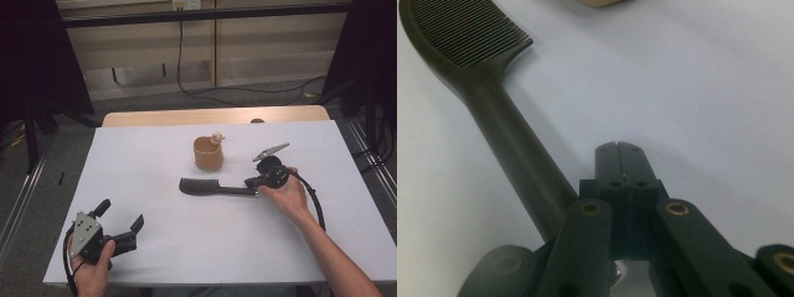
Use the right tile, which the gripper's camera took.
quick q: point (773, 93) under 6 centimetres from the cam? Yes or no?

no

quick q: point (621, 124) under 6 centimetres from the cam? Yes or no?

no

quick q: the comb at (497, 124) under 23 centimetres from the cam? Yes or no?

yes

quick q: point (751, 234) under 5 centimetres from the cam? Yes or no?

no

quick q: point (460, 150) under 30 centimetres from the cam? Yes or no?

yes

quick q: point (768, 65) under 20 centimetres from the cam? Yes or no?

yes

